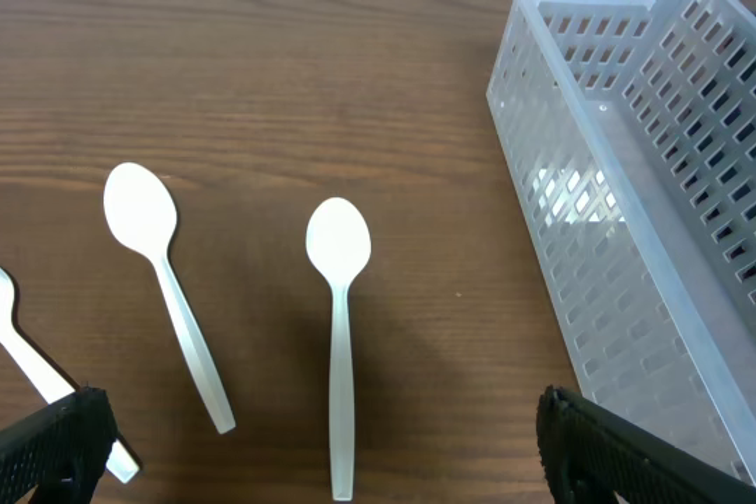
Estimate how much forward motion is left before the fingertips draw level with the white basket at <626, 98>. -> About 11.3 in
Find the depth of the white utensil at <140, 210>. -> About 10.5 in
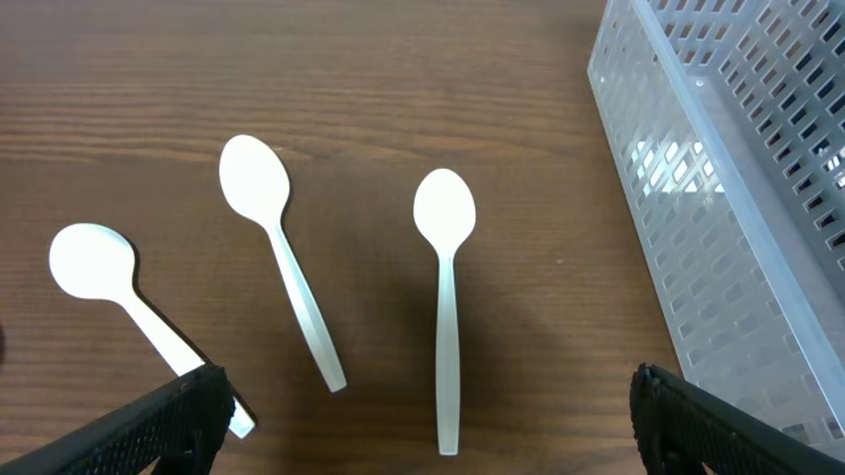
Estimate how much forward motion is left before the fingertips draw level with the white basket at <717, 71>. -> About 11.5 in
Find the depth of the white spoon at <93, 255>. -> About 9.2 in
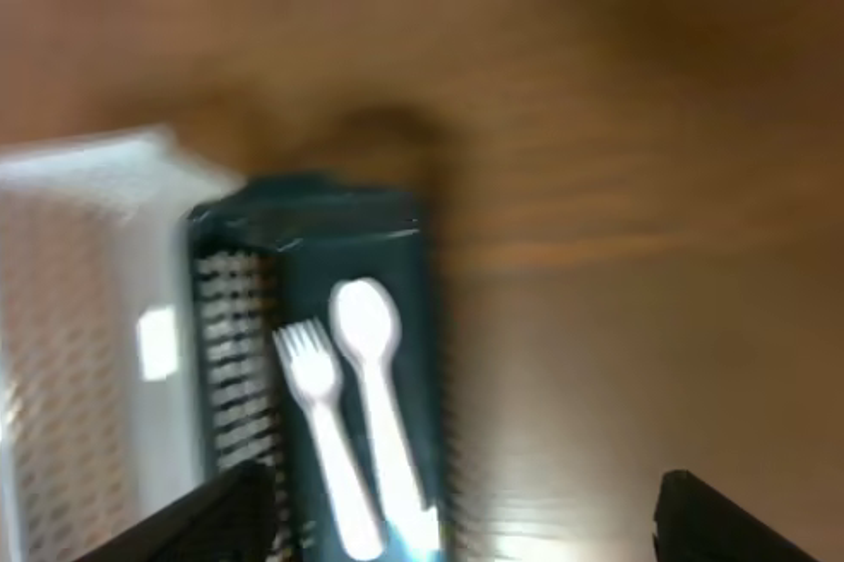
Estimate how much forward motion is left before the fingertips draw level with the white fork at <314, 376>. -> About 9.2 in
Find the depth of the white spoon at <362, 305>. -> About 13.8 in
